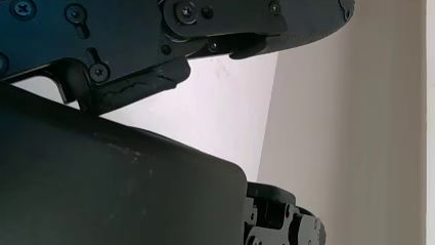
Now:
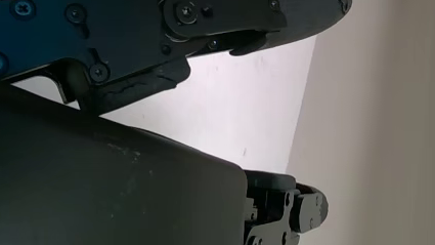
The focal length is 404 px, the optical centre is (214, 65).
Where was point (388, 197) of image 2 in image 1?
[357, 201]
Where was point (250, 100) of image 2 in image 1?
[215, 111]
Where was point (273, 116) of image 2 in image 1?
[241, 127]
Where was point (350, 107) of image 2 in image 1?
[316, 115]
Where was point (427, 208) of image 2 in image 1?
[394, 209]
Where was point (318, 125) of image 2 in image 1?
[287, 135]
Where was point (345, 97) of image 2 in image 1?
[311, 106]
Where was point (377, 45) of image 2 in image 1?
[338, 54]
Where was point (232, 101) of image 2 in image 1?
[197, 112]
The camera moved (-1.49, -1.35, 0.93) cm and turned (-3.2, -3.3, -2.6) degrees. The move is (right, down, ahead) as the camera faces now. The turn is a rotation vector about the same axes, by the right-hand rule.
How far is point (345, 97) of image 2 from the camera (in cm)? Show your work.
Match in image 1: (311, 106)
Lens distortion: small
With the camera's turn undone = (311, 106) rotated by (3.2, 3.3, 2.6) degrees = (334, 89)
Parallax in x = 334 − 345 = -11 px
Pixels from centre = 334 − 214 = 120 px
Depth = (focal length × move right − pixels from centre × move ahead) ÷ parallax = (404 × (-1.49) − 120 × 0.93) ÷ (-11) = (-601.96 − 111.6) ÷ (-11) = -713.56 ÷ (-11) = 64.9 cm
